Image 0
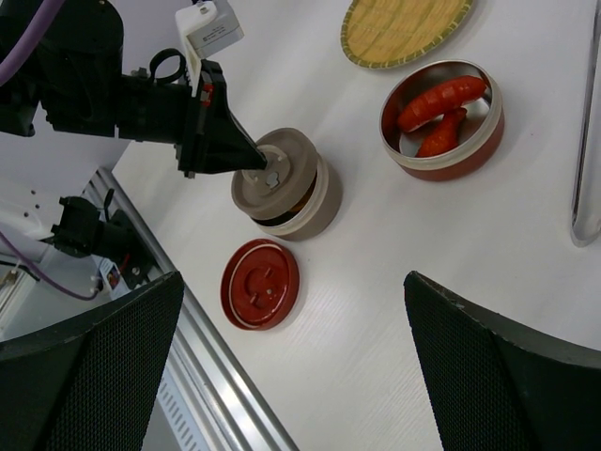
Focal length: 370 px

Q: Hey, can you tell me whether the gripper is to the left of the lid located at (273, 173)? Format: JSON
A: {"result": false}
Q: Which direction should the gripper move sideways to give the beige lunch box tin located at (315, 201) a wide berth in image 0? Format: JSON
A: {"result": "left"}
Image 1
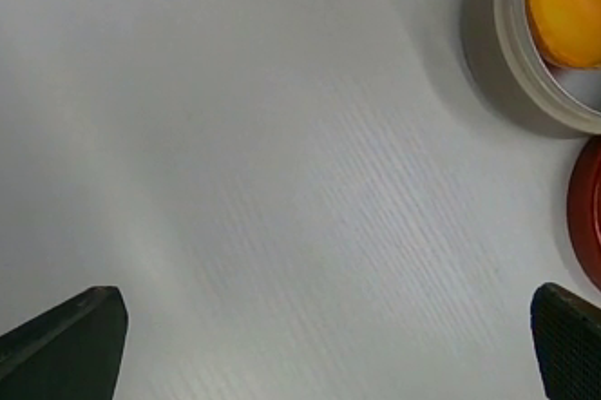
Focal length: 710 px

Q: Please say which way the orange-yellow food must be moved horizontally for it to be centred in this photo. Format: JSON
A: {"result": "left"}
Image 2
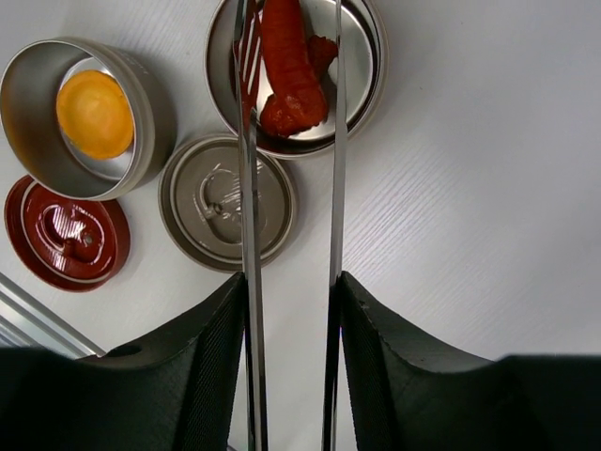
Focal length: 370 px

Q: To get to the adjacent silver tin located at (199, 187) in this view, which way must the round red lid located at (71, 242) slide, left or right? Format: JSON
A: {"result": "right"}
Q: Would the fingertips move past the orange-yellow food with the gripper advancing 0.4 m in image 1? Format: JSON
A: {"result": true}
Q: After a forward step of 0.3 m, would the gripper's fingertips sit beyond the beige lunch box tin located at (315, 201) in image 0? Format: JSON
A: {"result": true}
